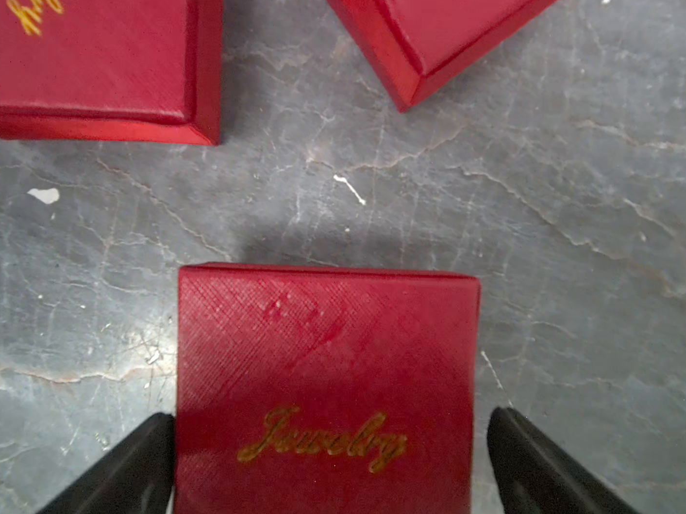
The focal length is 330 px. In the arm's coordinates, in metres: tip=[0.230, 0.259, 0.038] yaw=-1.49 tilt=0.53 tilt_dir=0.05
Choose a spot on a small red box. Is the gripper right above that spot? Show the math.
Small red box: at (326, 333)
Spot straight below the gripper: (336, 426)
Error right in the picture ≈ -0.003 m
Error up in the picture ≈ 0.026 m
Picture right, in the arm's axes = (cos(yaw), sin(yaw)) = (cos(-1.49), sin(-1.49)) = (0.081, -0.997)
Picture up, in the arm's axes = (-sin(yaw), cos(yaw)) = (0.997, 0.081)
Move = error right × picture right + error up × picture up = -0.003 × (0.081, -0.997) + 0.026 × (0.997, 0.081) = (0.026, 0.005) m
New position = tip + move = (0.230, 0.259) + (0.026, 0.005) = (0.256, 0.264) m
Distance to move = √(0.026² + 0.005²) = 0.026 m
Lined up (within 0.02 m)? 0.026 ≥ 0.02, so no
